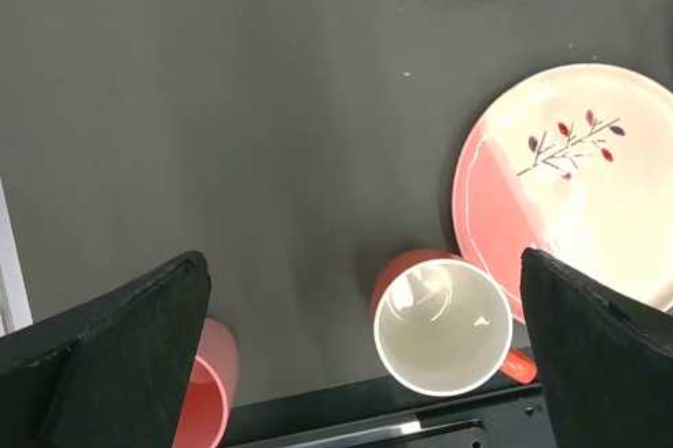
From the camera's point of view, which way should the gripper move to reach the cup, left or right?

left

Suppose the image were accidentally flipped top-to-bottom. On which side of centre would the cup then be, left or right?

left

